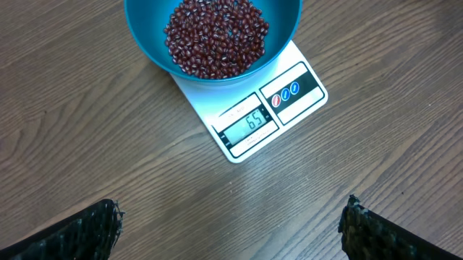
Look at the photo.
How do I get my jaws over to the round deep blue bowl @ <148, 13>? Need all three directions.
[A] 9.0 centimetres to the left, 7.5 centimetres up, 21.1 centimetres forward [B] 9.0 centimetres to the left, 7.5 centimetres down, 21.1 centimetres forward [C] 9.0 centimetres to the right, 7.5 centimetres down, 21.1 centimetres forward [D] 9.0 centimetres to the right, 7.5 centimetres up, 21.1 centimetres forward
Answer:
A
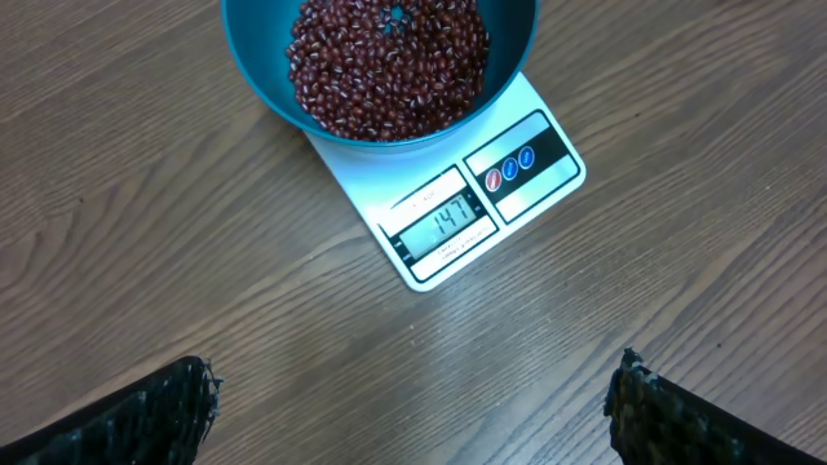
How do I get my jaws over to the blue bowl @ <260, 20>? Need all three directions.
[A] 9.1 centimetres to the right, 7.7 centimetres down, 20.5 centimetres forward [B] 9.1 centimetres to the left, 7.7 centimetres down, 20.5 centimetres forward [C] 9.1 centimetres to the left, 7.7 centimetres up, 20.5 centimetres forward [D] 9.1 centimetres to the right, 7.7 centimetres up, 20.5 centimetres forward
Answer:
C
